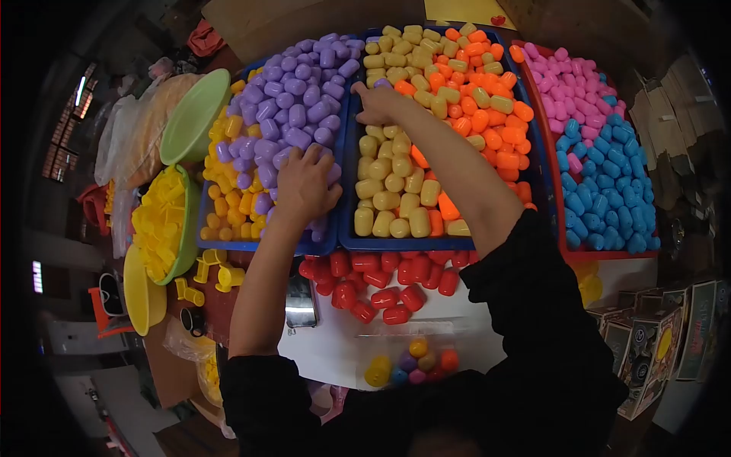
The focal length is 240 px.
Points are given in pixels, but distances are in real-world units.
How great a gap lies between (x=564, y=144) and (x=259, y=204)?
25.44 inches

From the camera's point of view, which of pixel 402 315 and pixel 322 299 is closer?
pixel 402 315

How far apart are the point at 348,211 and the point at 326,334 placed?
252 mm

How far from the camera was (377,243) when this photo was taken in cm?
36.6

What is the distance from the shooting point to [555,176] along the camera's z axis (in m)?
0.326

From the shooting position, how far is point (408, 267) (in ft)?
1.297

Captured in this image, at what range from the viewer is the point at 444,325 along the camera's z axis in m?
0.389

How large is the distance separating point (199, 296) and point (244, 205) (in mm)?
316

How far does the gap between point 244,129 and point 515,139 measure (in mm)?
517

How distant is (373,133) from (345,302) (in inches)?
11.97

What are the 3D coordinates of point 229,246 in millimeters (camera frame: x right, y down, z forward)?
(-315, 39, 411)

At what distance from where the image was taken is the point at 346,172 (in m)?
0.383

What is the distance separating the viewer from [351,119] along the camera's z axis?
403 millimetres

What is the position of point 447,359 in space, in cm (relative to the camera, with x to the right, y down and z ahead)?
(11.1, 22.3, 34.0)

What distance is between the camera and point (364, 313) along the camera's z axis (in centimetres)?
40.2

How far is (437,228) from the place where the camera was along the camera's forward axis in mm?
368

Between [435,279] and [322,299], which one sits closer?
[435,279]

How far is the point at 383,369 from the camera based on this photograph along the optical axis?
13.58 inches

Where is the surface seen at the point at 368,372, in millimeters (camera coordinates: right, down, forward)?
(-22, 248, 344)

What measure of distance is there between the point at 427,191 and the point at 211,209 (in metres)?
0.483
